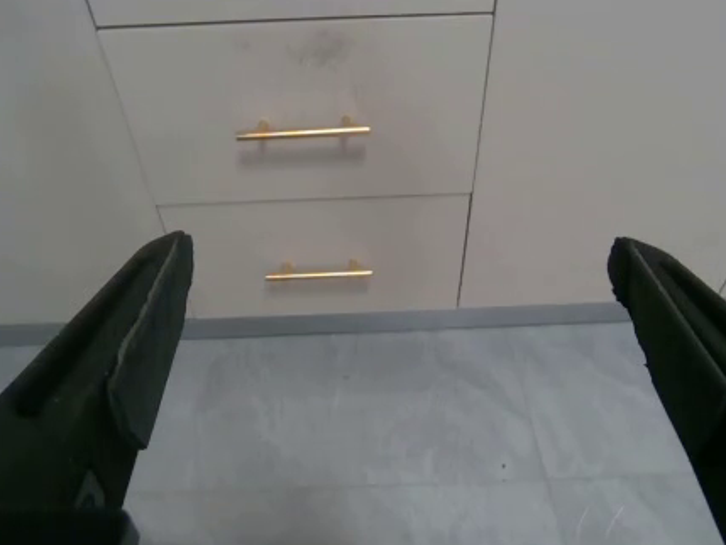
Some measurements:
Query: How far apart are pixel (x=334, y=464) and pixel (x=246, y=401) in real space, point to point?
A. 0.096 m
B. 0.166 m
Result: B
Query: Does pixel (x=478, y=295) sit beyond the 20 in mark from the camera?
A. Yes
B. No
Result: A
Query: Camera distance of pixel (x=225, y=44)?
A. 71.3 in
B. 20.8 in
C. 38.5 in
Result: B
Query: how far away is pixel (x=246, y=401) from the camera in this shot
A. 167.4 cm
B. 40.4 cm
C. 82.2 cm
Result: C
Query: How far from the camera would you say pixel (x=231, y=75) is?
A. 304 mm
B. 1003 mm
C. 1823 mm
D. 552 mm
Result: D
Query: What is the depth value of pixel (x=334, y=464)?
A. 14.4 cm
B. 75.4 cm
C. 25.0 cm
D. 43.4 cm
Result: B
